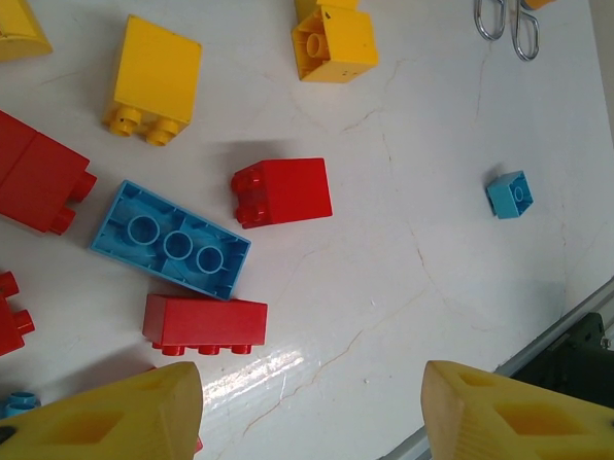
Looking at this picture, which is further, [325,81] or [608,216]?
[608,216]

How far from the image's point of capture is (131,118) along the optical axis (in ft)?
0.541

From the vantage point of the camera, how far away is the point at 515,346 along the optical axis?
0.368m

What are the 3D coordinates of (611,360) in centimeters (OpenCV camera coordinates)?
(27.7, 11.9, 36.6)

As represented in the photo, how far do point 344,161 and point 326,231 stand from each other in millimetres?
49

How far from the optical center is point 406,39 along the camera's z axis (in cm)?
31.3

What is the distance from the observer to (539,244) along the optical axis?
1.333 feet

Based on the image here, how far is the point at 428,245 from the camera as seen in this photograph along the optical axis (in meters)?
0.308

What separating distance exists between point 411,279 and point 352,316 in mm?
61

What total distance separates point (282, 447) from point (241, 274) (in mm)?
100

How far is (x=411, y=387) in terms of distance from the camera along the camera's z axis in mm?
286

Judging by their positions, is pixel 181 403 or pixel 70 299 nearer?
pixel 181 403

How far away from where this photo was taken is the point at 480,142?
360mm

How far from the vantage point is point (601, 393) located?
357 mm

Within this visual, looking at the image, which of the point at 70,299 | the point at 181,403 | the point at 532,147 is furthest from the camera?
the point at 532,147

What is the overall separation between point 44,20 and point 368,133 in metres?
0.191

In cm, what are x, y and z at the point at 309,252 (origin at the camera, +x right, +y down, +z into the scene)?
(0.1, 1.4, 24.5)
